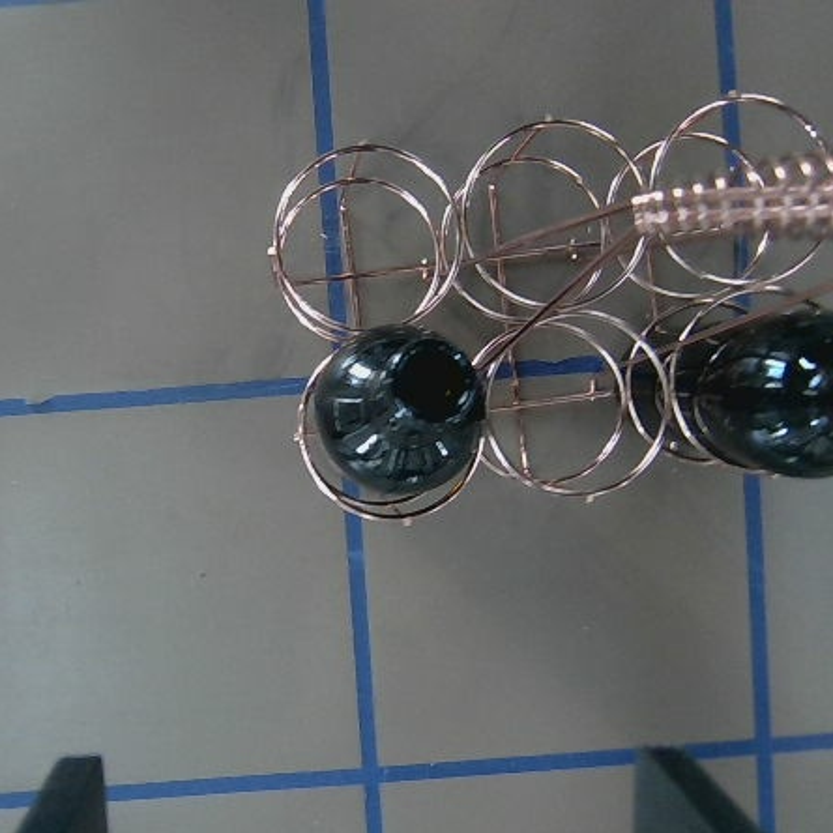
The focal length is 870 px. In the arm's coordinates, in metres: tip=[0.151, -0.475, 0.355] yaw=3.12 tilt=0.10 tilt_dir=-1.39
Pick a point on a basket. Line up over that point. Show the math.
Basket: pixel (352, 223)
Where the gripper would land: (334, 546)
Gap right in the image ≈ 0.013 m
Gap up in the image ≈ 0.190 m
Image right, in the arm's axes = (cos(yaw), sin(yaw)) = (cos(3.12), sin(3.12)) = (-1.000, 0.022)
Image up, in the arm's axes = (-sin(yaw), cos(yaw)) = (-0.022, -1.000)
Move = gap right · image right + gap up · image up = 0.013 · (-1.000, 0.022) + 0.190 · (-0.022, -1.000) = (-0.017, -0.190) m
Goal = tip + move = (0.151, -0.475) + (-0.017, -0.190) = (0.134, -0.665) m
Length of the move = √((-0.017)² + (-0.190)²) = 0.191 m
Already lined up (within 0.02 m)? 0.191 ≥ 0.02, so no
